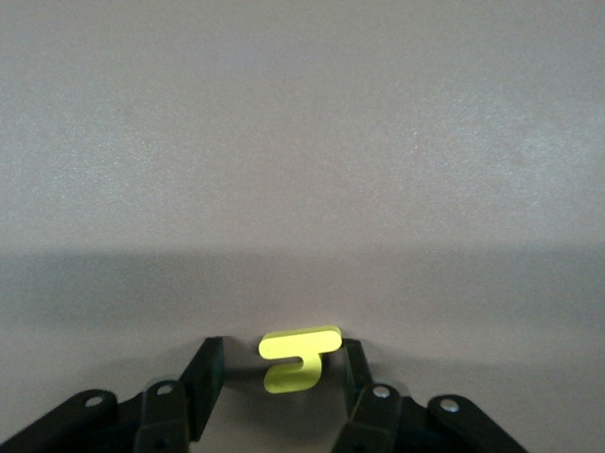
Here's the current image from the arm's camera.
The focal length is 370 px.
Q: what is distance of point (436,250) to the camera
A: I'd estimate 15.0 cm.
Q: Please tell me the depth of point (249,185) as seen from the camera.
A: It's roughly 15.0 cm from the lens.
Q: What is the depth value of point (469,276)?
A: Approximately 15.0 cm.
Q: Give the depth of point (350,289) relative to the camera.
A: Maybe 15.1 cm.
